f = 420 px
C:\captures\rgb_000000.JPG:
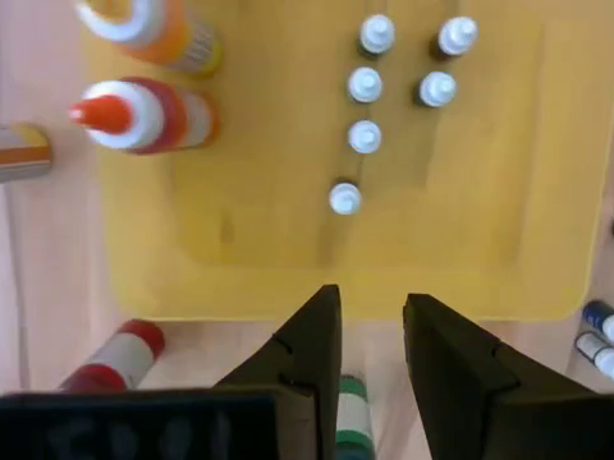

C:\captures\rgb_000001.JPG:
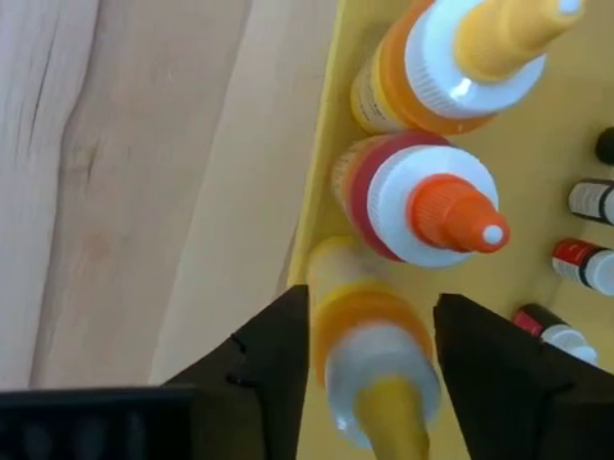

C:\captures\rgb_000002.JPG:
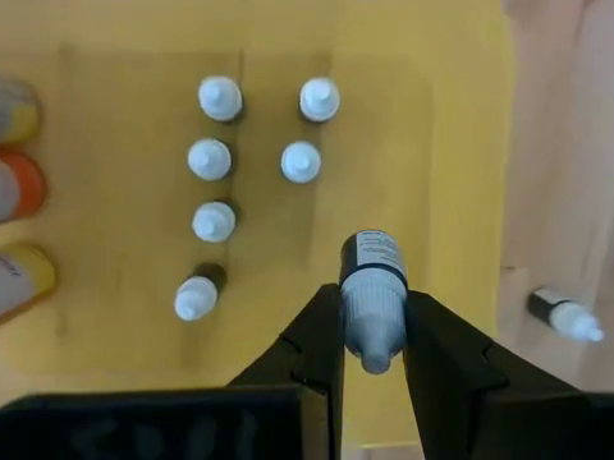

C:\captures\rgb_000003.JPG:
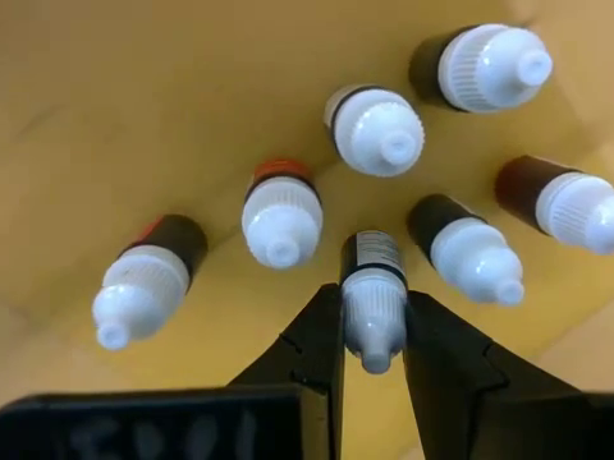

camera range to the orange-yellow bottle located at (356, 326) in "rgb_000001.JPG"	4.0 inches
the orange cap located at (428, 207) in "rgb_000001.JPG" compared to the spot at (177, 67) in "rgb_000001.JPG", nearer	the orange cap located at (428, 207) in "rgb_000001.JPG"
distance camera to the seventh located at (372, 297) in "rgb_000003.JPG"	3.8 inches
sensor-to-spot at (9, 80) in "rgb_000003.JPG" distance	4.4 inches
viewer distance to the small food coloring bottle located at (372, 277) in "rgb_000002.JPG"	4.0 inches
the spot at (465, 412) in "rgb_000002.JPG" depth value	2.4 inches
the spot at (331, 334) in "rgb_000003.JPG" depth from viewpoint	3.0 inches
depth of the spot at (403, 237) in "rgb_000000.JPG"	10.9 inches
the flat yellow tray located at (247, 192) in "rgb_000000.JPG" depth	10.8 inches
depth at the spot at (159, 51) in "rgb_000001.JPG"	6.7 inches
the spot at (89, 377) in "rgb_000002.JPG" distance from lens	9.3 inches
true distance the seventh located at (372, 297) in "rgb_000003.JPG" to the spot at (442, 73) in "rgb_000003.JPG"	2.1 inches
